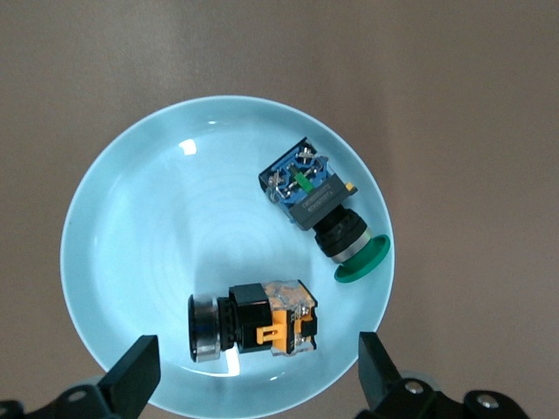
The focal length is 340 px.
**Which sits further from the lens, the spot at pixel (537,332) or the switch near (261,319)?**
The spot at pixel (537,332) is farther.

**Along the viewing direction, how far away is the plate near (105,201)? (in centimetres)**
That's 18.9cm.

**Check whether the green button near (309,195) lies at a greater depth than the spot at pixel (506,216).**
no

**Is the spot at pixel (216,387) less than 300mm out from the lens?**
yes

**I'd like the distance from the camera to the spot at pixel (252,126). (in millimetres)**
191mm from the camera.

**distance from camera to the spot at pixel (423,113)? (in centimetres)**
Approximately 20.9cm.

